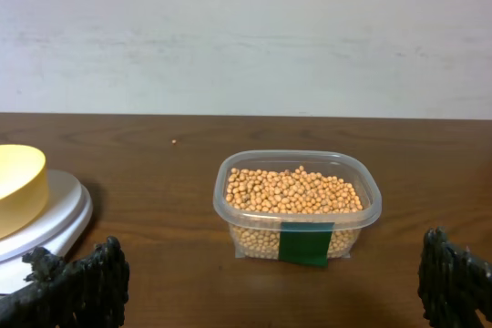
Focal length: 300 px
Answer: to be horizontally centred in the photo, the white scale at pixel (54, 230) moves right.
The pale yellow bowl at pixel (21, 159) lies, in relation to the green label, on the left side of it in the image.
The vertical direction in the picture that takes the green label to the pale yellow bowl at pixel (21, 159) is up.
